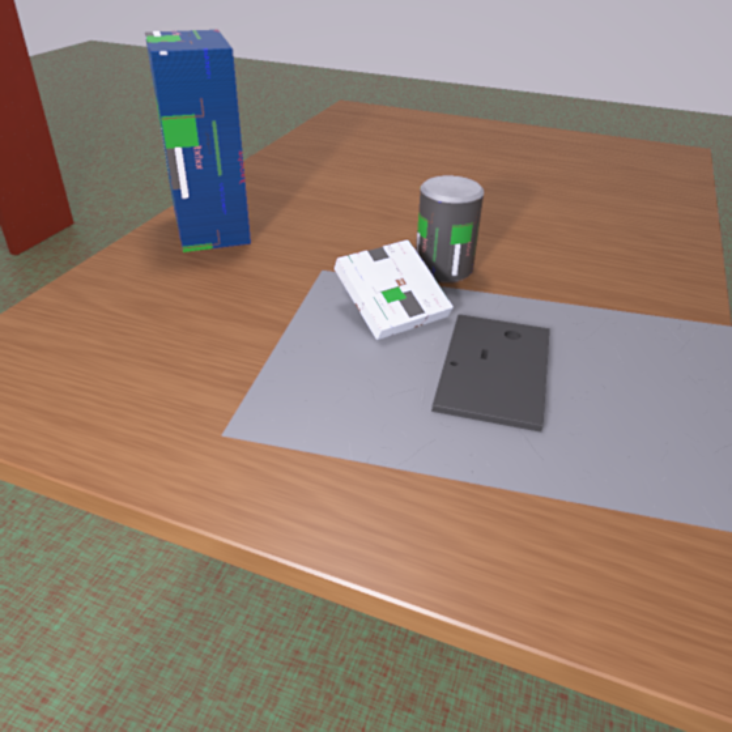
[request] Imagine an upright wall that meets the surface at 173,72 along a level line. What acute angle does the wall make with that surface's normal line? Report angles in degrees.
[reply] Approximately 90 degrees
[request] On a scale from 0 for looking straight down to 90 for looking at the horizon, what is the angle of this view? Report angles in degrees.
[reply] Approximately 53 degrees
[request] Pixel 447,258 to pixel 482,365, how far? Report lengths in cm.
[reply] Approximately 17.8cm
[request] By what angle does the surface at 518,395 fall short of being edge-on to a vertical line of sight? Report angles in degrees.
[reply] Approximately 90 degrees
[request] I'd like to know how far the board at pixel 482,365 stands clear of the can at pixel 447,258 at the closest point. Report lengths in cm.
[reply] Approximately 8.0cm
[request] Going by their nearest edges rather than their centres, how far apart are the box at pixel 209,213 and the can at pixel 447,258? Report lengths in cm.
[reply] Approximately 22.2cm
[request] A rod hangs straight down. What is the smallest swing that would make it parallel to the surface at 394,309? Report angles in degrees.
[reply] Approximately 66 degrees
